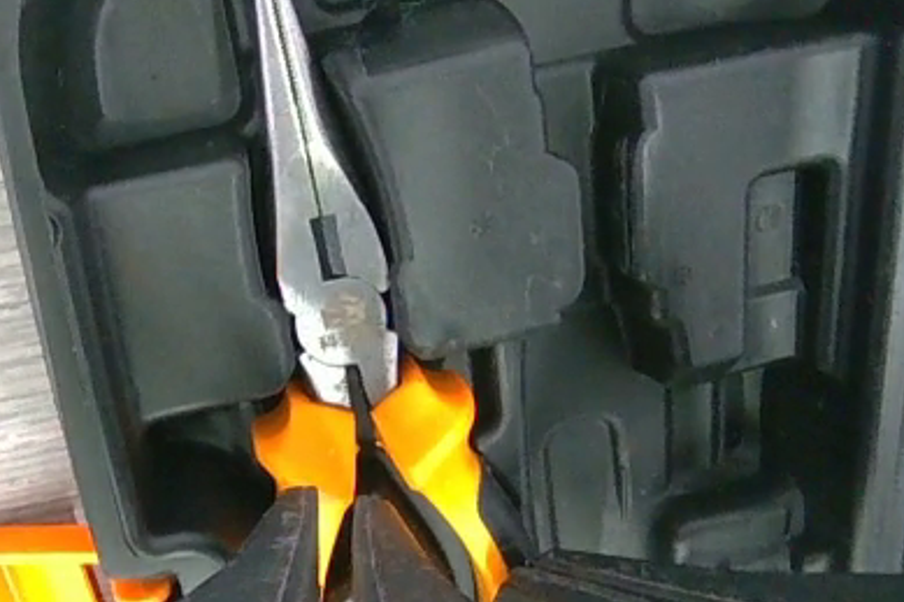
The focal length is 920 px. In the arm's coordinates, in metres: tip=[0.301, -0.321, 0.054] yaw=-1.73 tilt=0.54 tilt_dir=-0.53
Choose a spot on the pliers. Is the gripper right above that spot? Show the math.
Pliers: at (361, 396)
Where the gripper would land: (320, 484)
Error right in the image ~ 0.008 m
Error up in the image ~ 0.015 m
Image right, in the arm's axes = (cos(yaw), sin(yaw)) = (cos(-1.73), sin(-1.73)) = (-0.159, -0.987)
Image up, in the arm's axes = (-sin(yaw), cos(yaw)) = (0.987, -0.159)
Move = error right * image right + error up * image up = 0.008 * (-0.159, -0.987) + 0.015 * (0.987, -0.159) = (0.014, -0.010) m
New position = tip + move = (0.301, -0.321) + (0.014, -0.010) = (0.315, -0.331) m
Distance to move = sqrt(0.014**2 + (-0.010)**2) = 0.017 m
Lined up (within 0.02 m)? 0.017 < 0.02, so yes
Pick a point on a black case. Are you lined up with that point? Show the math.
Black case: at (719, 122)
Where the gripper would land: (320, 484)
Error right in the image ~ 0.064 m
Error up in the image ~ 0.061 m
Image right, in the arm's axes = (cos(yaw), sin(yaw)) = (cos(-1.73), sin(-1.73)) = (-0.159, -0.987)
Image up, in the arm's axes = (-sin(yaw), cos(yaw)) = (0.987, -0.159)
Move = error right * image right + error up * image up = 0.064 * (-0.159, -0.987) + 0.061 * (0.987, -0.159) = (0.050, -0.073) m
New position = tip + move = (0.301, -0.321) + (0.050, -0.073) = (0.351, -0.394) m
Distance to move = sqrt(0.050**2 + (-0.073)**2) = 0.088 m
Lined up (within 0.02 m)? 0.088 >= 0.02, so no
